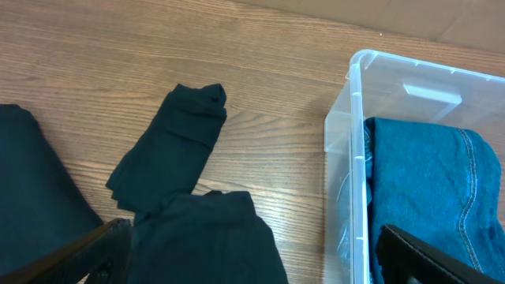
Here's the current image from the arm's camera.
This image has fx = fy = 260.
Q: If a crop mistakenly cut the part of the black cloth @ (48, 217) out of the photo, which half was removed, right or left?
A: left
Q: In photo terms, if a rope tied to the black cloth @ (48, 217) is pulled rightwards, does the black cloth @ (48, 217) move away from the centre or toward the centre?
A: toward the centre
